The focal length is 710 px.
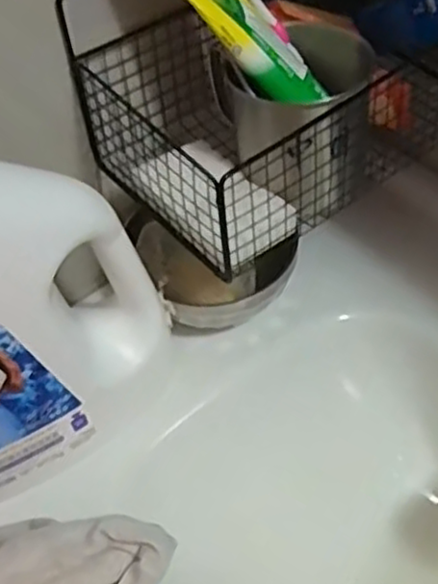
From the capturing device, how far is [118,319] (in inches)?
18.73

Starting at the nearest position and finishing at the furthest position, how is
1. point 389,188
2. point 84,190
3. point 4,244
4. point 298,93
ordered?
point 4,244
point 84,190
point 298,93
point 389,188

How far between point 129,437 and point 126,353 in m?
0.071

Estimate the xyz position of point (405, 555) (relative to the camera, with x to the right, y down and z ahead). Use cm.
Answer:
(15.0, 21.2, 55.1)

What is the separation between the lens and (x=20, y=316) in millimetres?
386

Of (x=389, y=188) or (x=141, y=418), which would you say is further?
(x=389, y=188)

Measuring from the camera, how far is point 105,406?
47.5 cm

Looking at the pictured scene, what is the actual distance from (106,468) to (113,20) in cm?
29.8

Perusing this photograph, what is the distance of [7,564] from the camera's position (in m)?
0.411

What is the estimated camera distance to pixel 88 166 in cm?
52.0

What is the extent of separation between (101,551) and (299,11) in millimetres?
375

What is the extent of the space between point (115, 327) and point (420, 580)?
0.318 metres

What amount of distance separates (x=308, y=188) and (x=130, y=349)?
15.9 cm

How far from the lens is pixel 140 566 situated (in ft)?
1.323

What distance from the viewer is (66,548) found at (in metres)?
0.411

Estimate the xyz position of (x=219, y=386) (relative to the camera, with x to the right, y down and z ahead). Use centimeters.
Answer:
(0.1, 7.1, 52.8)

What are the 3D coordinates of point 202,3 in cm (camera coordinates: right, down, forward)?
(-0.9, -16.5, 41.6)

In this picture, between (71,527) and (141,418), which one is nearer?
(71,527)

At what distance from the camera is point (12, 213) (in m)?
0.363

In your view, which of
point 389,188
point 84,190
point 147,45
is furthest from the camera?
point 389,188

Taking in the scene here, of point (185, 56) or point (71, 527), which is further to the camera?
point (185, 56)

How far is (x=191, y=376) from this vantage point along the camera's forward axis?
52.7cm

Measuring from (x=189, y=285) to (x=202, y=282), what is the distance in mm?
12
